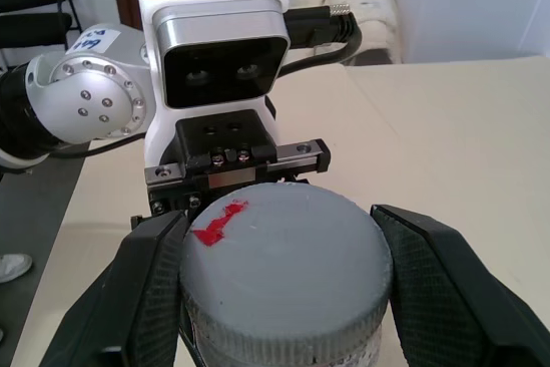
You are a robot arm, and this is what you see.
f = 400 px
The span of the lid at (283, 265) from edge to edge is 1.8 inches.
